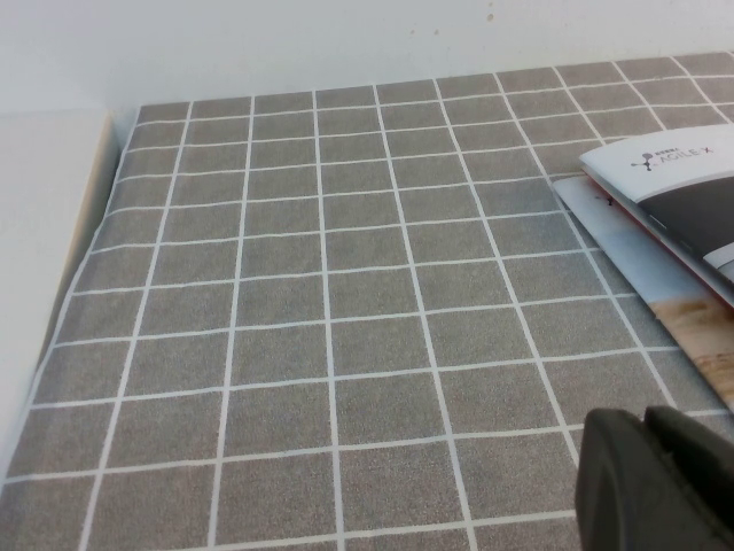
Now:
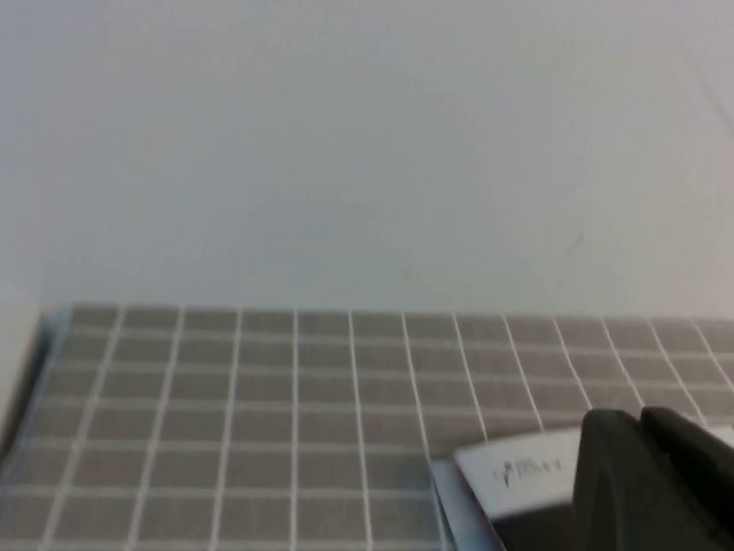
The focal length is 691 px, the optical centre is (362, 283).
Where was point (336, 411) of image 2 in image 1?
[436, 157]
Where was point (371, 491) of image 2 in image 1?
[489, 214]
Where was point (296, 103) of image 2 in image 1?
out of view
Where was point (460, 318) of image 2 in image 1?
[559, 68]
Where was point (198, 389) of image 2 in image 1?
[283, 157]
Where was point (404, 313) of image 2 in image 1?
[494, 72]
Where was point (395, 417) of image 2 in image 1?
[502, 154]
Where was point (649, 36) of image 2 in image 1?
out of view
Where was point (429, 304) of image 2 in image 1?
[522, 50]
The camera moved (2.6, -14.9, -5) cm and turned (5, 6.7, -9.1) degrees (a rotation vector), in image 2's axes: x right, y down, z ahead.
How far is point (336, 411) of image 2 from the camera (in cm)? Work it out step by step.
Same point in image 1: (436, 157)
Lens distortion: small
Corrected for the turn = (436, 157) rotated by (-5, -6.7, 9.1) degrees = (369, 226)
Shift in y = 226 - 411 = -185 px
Pixels from centre = 226 - 283 = -57 px
Depth = (focal length * move down - pixels from centre * move ahead) / shift = (691 * (-14.9) - (-57) * (-5)) / (-185) = (-10295.9 - 285) / (-185) = -10580.9 / (-185) = 57.2 cm
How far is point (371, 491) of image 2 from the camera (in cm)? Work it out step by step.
Same point in image 1: (489, 214)
Lens distortion: small
Corrected for the turn = (489, 214) rotated by (-5, -6.7, 9.1) degrees = (411, 289)
Shift in y = 289 - 491 = -202 px
Pixels from centre = 289 - 283 = 6 px
Depth = (focal length * move down - pixels from centre * move ahead) / shift = (691 * (-14.9) - 6 * (-5)) / (-202) = (-10295.9 - (-30)) / (-202) = -10265.9 / (-202) = 50.8 cm
